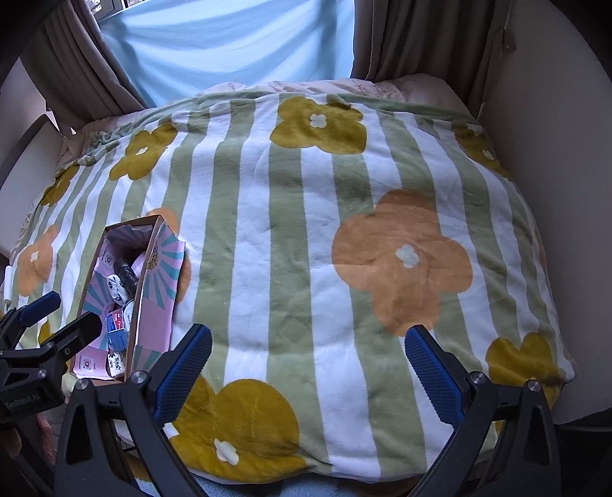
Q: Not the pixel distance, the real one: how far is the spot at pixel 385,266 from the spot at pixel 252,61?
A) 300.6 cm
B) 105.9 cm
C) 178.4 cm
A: B)
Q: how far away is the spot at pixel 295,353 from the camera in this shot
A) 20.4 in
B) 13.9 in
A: B)
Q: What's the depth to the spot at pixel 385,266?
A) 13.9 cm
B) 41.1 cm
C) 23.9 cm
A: B)
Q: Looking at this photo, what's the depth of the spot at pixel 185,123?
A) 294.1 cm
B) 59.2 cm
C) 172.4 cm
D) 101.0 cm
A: B)
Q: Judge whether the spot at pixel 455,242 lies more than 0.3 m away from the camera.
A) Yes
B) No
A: A)
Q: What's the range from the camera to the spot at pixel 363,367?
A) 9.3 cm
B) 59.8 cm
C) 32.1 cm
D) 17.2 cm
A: C)
